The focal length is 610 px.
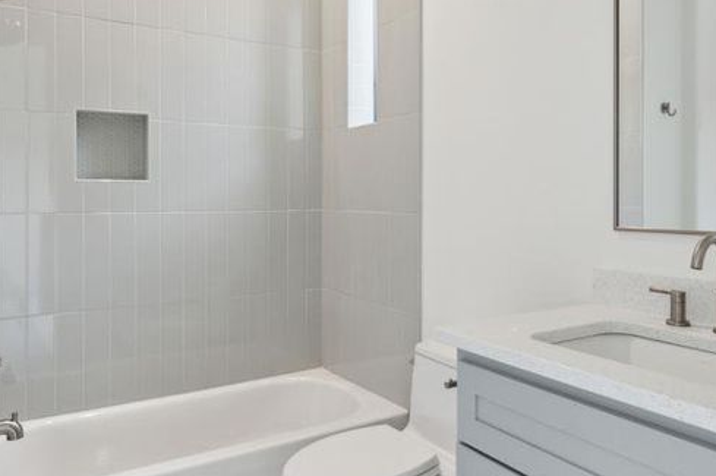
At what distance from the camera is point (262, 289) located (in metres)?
2.78

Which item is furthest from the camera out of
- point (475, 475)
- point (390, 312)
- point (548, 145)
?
point (390, 312)

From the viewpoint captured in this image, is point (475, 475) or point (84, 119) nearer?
point (475, 475)

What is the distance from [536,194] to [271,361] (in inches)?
61.7

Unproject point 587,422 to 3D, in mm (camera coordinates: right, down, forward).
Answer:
(376, 298, 998)

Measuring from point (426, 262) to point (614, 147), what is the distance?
0.88 m

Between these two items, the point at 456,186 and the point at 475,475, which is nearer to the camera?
the point at 475,475

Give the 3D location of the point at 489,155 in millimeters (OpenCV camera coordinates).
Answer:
(426, -267, 1927)

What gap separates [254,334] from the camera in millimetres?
2775

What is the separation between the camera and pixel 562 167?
5.48 feet

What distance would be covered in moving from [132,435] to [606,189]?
6.51 ft

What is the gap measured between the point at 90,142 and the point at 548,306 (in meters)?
1.82

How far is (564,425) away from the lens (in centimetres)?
104

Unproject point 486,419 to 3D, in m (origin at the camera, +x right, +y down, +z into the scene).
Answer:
(0.26, 0.36, 1.24)

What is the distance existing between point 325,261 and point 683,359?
1845 millimetres

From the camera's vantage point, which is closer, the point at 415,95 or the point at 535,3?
the point at 535,3

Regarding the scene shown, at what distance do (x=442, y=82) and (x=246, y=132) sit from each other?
993 millimetres

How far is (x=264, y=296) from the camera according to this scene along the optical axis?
2789mm

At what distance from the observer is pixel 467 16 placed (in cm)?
199

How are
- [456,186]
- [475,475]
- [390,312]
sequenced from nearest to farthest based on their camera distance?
1. [475,475]
2. [456,186]
3. [390,312]

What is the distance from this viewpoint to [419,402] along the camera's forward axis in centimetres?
200

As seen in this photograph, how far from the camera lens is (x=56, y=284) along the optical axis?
2351 mm

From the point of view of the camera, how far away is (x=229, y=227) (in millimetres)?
2689
